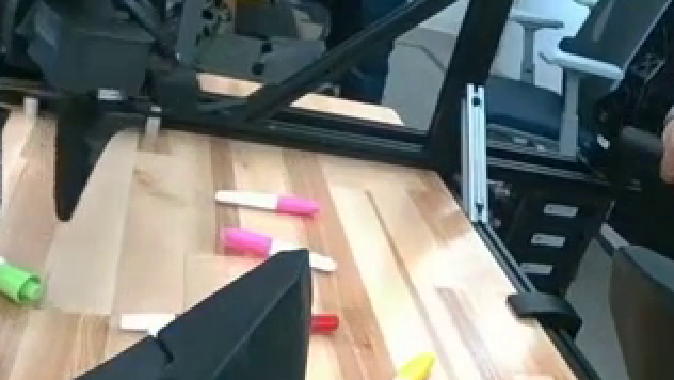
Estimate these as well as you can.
- What's the distance to point (476, 195) from the camera position, in mm? Leave out the unit.
= 693
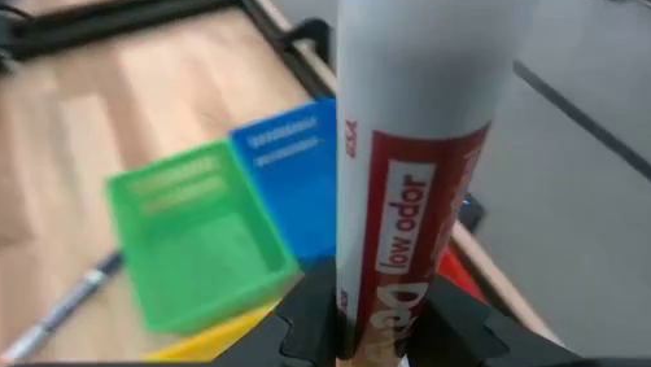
- What's the distance to point (261, 215) from the camera position, in mm? Leave out the unit.
= 346
